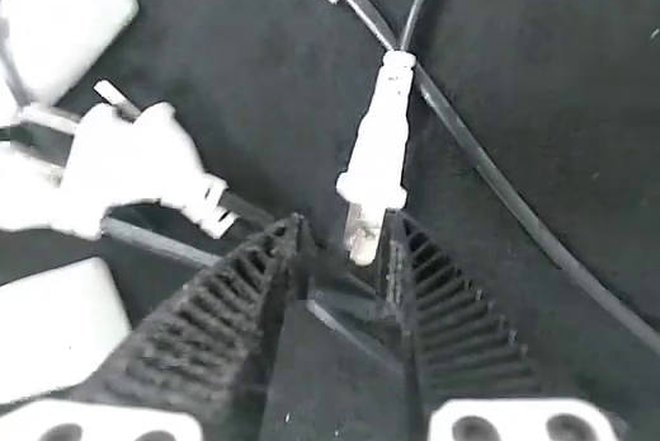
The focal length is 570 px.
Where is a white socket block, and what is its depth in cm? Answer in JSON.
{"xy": [29, 338], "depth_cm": 16.6}
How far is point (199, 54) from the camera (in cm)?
16.5
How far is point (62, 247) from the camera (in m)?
0.18
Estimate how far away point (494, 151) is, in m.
0.16
